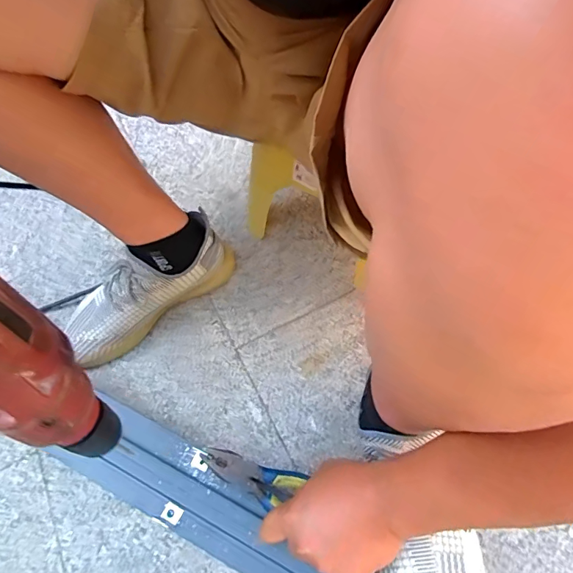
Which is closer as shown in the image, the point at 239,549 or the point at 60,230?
the point at 239,549

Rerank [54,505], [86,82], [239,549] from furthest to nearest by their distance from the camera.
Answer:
[54,505], [239,549], [86,82]

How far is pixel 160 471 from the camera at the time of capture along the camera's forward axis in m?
0.50

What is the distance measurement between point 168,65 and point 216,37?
4.8cm

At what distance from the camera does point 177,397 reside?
609mm

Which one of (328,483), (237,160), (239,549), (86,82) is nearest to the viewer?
(86,82)

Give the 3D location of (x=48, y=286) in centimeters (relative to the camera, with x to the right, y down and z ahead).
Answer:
(-40.1, -0.1, 71.3)

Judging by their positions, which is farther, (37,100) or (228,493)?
(228,493)

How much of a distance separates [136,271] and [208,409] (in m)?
0.22

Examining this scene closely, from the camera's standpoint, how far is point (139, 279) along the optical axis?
1.921 feet

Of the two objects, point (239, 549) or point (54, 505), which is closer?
point (239, 549)

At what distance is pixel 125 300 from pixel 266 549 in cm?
36.1

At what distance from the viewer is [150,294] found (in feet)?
1.95

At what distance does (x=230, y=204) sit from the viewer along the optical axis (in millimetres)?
781

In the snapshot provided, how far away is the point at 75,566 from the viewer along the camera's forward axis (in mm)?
515

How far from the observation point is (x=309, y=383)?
2.001 feet

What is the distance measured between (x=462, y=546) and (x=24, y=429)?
15.80 inches

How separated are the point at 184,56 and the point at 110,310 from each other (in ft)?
1.20

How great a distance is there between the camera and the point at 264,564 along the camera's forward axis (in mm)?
454

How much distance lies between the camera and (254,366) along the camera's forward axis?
626 millimetres

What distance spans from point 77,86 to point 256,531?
47.4 centimetres

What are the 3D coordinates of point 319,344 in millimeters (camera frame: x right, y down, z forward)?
(50, 87, 637)

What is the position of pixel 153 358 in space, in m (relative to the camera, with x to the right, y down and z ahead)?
(-0.202, 0.108, 0.642)
